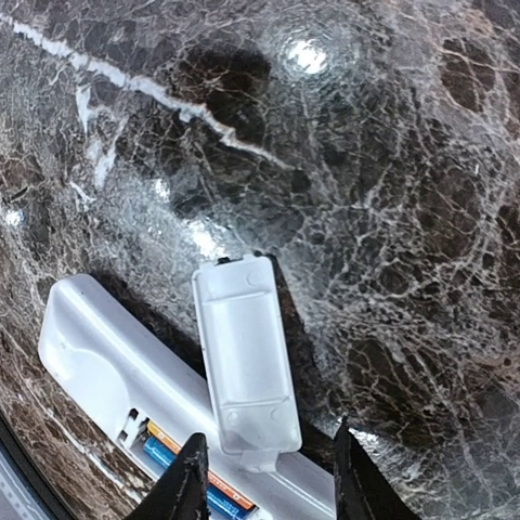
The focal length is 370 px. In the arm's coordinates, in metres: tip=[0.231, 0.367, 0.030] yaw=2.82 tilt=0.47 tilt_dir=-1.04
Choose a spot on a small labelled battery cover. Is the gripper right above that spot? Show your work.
Small labelled battery cover: at (237, 303)
Spot straight below the gripper: (274, 443)
Error right in the picture ~ -0.013 m
Error up in the picture ~ 0.039 m
Picture right, in the arm's axes = (cos(yaw), sin(yaw)) = (cos(2.82), sin(2.82)) = (-0.949, 0.316)
Picture up, in the arm's axes = (-sin(yaw), cos(yaw)) = (-0.316, -0.949)
Move = error right * picture right + error up * picture up = -0.013 * (-0.949, 0.316) + 0.039 * (-0.316, -0.949) = (0.000, -0.041) m
Target = tip + move = (0.231, 0.367) + (0.000, -0.041) = (0.231, 0.326) m
Distance to move = sqrt(0.000**2 + (-0.041)**2) = 0.041 m
Lined up (within 0.02 m)? 0.041 >= 0.02, so no
